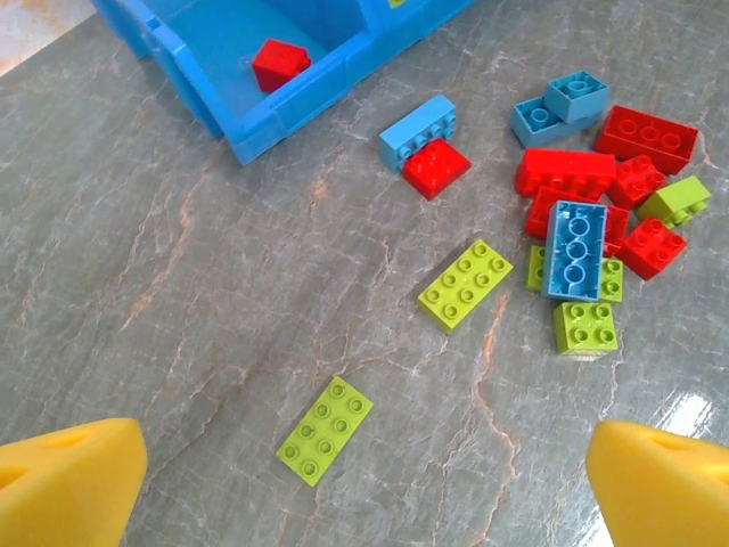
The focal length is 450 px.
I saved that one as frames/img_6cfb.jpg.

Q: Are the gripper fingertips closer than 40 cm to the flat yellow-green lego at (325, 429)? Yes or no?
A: Yes.
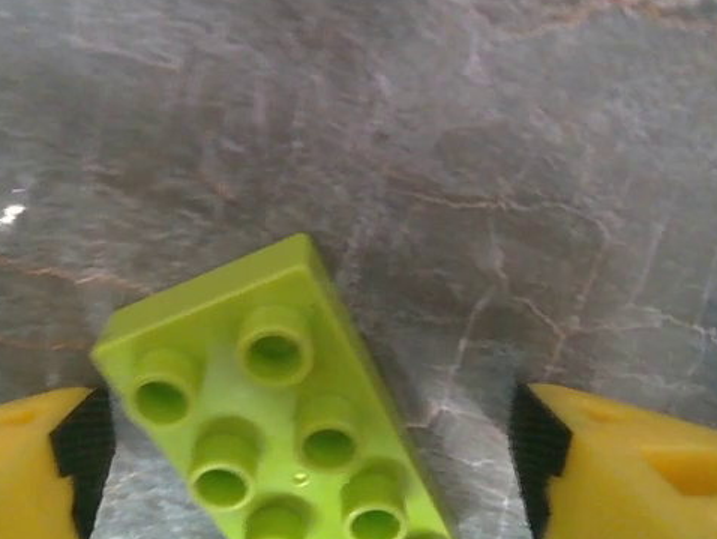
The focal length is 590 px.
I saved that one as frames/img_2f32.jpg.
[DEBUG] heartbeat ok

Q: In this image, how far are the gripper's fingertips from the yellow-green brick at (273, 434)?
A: Distance is 1.2 cm.
